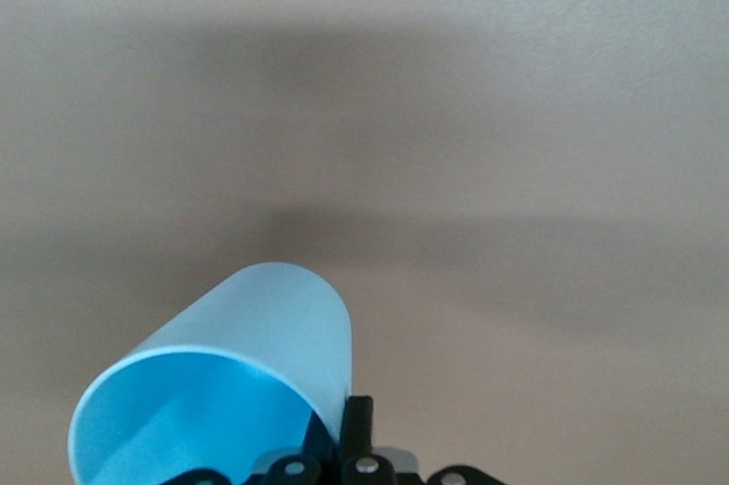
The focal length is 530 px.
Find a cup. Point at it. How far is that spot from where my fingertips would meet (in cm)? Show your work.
Where the fingertips would meet: pixel (345, 420), depth ≈ 16.4 cm
Cup: pixel (214, 404), depth ≈ 19.5 cm
Ahead = object depth − fingertip depth = 19.5 − 16.4 = 3.1 cm
Right of the fingertips ≈ -5.1 cm
Down from the fingertips ≈ 0.5 cm
Distance = √(ahead² + right² + down²) = √(3.1² + (-5.1)² + 0.5²) = 6.0 cm
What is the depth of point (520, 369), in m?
0.330
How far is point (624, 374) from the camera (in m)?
0.323
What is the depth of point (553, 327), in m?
0.316
